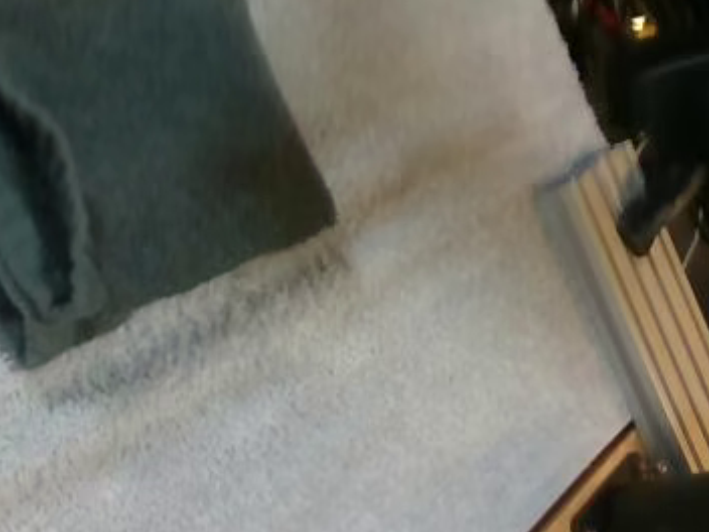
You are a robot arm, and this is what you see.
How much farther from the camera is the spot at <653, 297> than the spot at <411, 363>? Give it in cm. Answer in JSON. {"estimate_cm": 11.2}
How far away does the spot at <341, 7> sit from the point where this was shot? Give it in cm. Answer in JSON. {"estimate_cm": 55.0}
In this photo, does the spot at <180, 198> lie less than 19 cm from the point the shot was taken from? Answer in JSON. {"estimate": false}
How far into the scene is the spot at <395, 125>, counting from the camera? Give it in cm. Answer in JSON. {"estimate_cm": 55.7}
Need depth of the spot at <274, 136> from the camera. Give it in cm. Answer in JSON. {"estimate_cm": 46.7}
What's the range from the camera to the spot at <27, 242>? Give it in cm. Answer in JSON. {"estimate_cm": 36.7}
